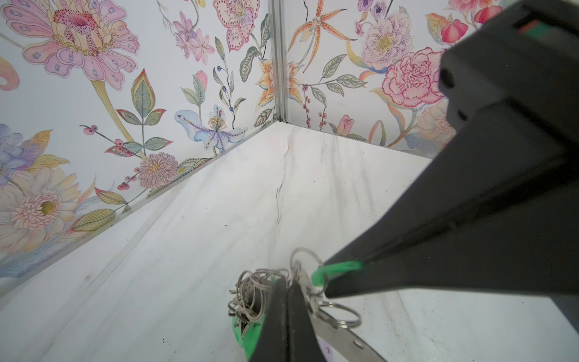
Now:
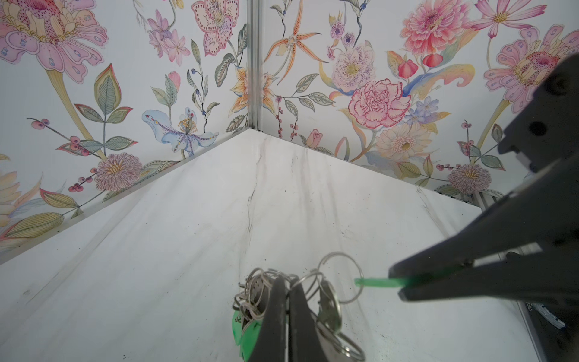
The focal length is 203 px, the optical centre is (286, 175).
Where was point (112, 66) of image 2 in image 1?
[145, 72]
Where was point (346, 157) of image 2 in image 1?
[382, 143]
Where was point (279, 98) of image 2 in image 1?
[305, 86]
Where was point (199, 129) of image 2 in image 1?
[228, 126]
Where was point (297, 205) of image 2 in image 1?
[327, 195]
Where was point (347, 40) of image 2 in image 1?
[378, 10]
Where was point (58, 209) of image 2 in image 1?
[110, 205]
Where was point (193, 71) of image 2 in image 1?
[218, 68]
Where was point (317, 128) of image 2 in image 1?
[348, 114]
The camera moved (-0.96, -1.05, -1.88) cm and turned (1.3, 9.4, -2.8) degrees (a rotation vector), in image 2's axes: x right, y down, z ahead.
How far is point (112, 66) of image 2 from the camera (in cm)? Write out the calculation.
In image 1: (145, 72)
Lens distortion: small, but non-square pixels can throw off triangulation
Depth by eye ≈ 37.2 cm
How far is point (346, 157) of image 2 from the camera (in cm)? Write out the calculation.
In image 1: (382, 143)
Lens distortion: small
With the camera's turn undone = (382, 143) rotated by (-1.3, -9.4, 2.8) degrees = (345, 153)
Shift in y = 153 - 157 = -4 px, too small to triangulate
Depth by eye ≈ 70.0 cm
